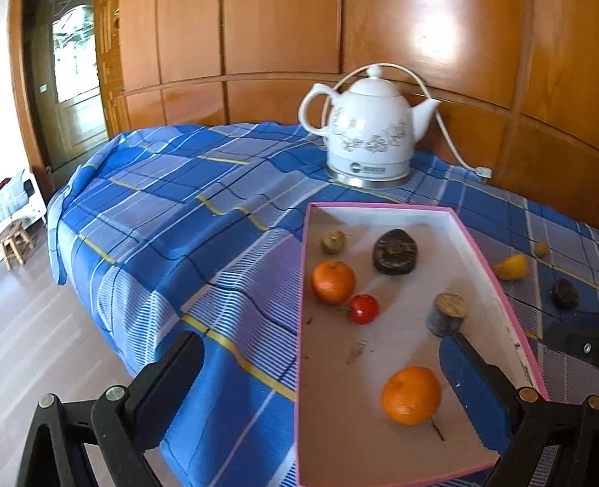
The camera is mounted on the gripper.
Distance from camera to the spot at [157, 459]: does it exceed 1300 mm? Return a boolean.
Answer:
False
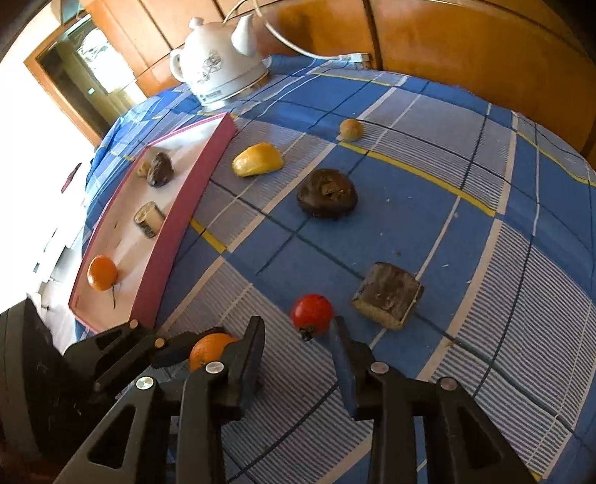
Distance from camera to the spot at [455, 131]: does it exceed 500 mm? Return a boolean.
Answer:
False
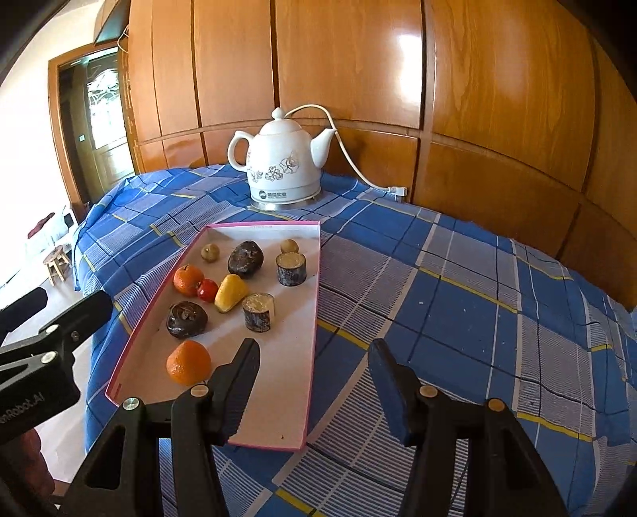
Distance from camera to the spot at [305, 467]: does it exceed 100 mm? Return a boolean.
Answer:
True
